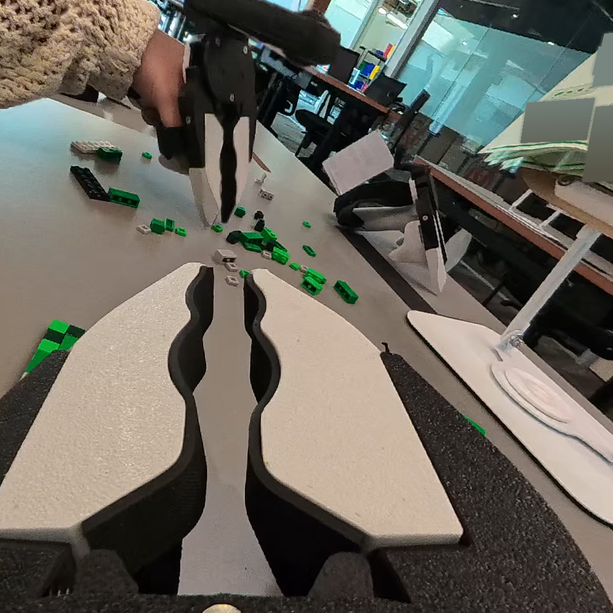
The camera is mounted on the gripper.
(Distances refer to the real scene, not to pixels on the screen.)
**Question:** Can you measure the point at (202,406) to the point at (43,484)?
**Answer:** 0.168 metres

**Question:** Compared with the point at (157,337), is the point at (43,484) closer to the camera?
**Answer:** yes

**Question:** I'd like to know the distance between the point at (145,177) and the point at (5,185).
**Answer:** 0.153 metres

